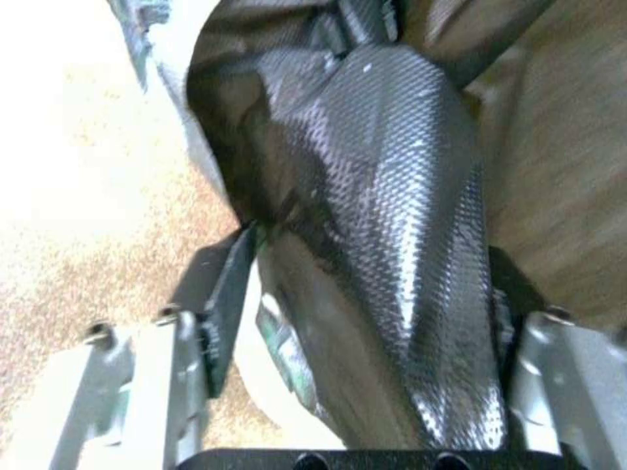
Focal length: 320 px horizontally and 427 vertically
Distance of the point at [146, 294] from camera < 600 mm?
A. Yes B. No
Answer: A
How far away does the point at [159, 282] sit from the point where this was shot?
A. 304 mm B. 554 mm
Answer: A
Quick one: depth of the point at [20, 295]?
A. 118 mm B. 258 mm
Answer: B
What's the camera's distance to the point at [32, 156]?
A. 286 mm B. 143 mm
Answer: A
